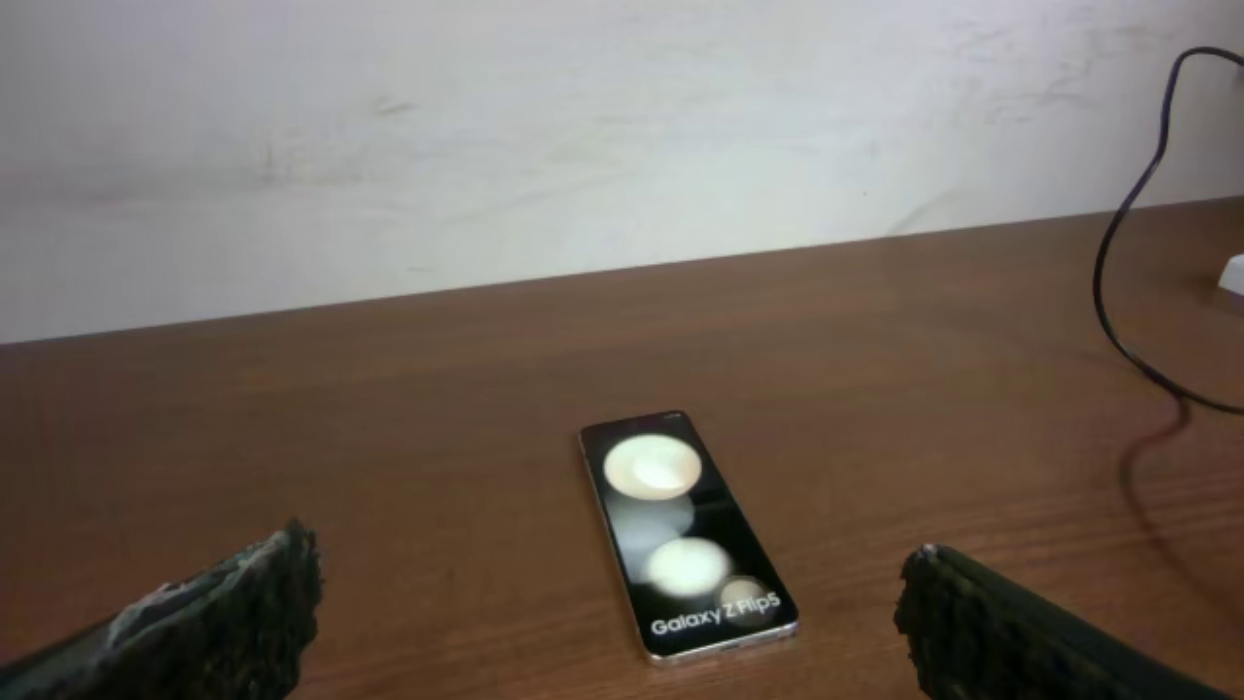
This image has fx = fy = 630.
For a two-finger grasp, how wide is the phone near (706,592)?

About 0.069 meters, judging by the image.

What distance separates the phone near (706,592) from the camera?

0.290 meters.

